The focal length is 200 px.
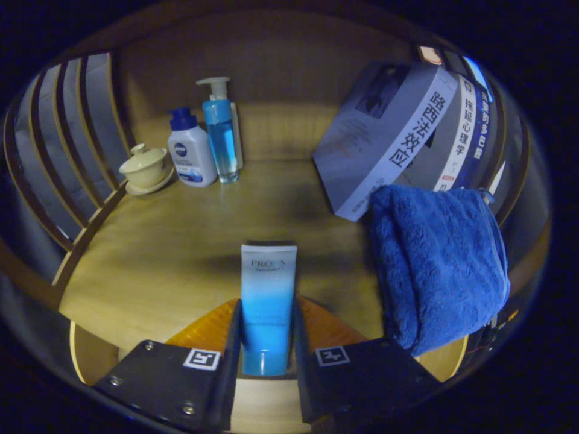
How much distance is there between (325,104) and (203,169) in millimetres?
224

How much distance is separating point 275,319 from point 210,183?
0.237 metres

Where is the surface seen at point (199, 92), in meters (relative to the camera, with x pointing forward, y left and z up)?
(0.229, 0.134, 0.232)

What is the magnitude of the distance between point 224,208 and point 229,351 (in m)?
0.202

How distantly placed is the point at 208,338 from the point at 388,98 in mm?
283

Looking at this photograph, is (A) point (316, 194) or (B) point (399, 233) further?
(A) point (316, 194)

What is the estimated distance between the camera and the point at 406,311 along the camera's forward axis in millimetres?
110

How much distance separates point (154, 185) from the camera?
25.2 centimetres

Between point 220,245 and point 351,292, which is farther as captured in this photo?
point 220,245

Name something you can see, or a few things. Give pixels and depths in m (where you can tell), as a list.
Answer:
- blue tube [268,301]
- folded blue towel [437,265]
- taller clear-blue pump bottle [220,129]
- plain wooden back panel [287,66]
- white lotion bottle [192,150]: 0.223 m
- wooden countertop [166,254]: 0.181 m

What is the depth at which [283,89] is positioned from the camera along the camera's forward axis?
245 millimetres

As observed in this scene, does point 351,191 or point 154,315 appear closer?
point 154,315

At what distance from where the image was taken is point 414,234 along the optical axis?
133 mm

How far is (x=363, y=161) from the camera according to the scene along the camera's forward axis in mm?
195

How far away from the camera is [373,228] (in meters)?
0.190

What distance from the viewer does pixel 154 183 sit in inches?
9.86

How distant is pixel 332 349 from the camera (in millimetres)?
63

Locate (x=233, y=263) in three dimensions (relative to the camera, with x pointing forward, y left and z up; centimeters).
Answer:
(18.1, 5.4, -5.1)
